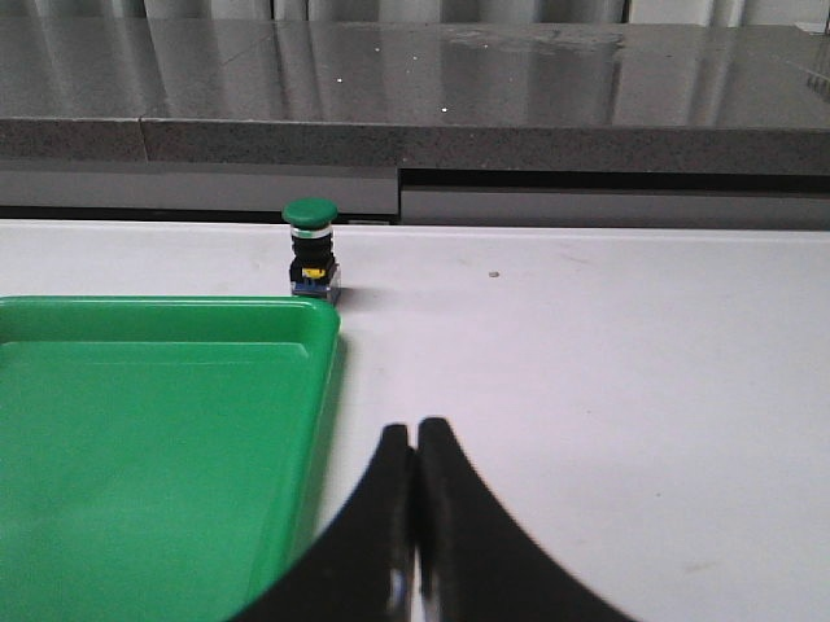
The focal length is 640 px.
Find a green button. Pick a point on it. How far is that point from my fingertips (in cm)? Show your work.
Where the fingertips would meet: at (427, 471), depth ≈ 11.7 cm
Green button: at (304, 213), depth ≈ 43.9 cm
Forward = object depth − fingertip depth = 43.9 − 11.7 = 32.2 cm
Right of the fingertips ≈ -7.6 cm
Down from the fingertips ≈ -8.9 cm
Straight-line distance = √(forward² + right² + down²) = √(32.2² + (-7.6)² + (-8.9)²) = 34.3 cm
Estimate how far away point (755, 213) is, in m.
0.592
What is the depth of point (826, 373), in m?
0.411
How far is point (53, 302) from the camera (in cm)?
42.9
